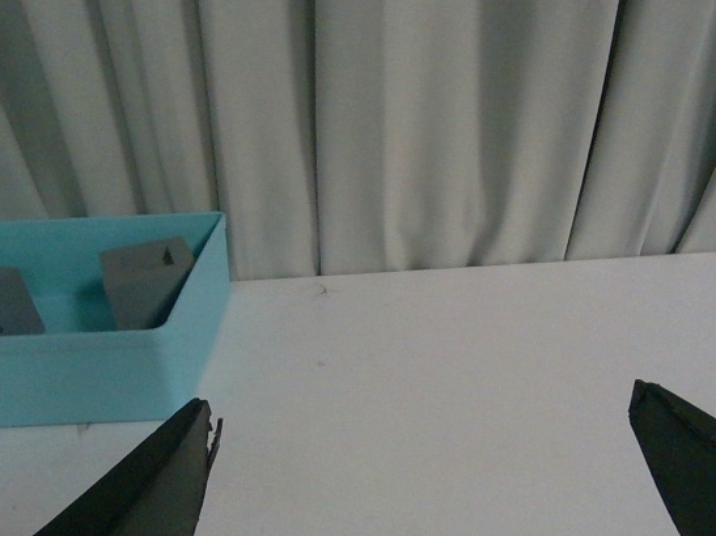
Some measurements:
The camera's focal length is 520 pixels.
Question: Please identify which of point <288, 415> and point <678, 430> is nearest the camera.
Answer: point <678, 430>

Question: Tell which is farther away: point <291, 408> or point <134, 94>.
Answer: point <134, 94>

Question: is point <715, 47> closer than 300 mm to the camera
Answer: no

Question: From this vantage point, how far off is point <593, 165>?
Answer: 620 mm

